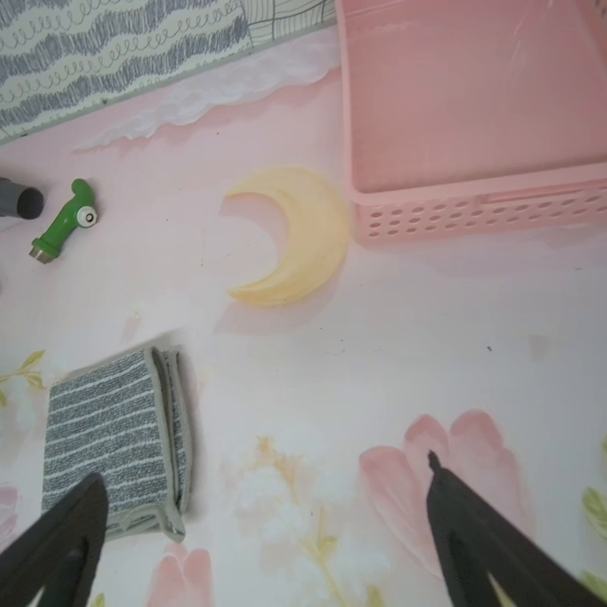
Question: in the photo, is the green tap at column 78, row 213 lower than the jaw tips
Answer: No.

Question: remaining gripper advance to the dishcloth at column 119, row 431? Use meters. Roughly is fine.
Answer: 0.16 meters.

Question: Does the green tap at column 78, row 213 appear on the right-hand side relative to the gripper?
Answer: No.

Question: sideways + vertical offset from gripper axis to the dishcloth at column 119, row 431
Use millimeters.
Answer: 135 millimeters left, 152 millimeters down.

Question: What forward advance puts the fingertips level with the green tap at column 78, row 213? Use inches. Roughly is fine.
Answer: 14 inches.

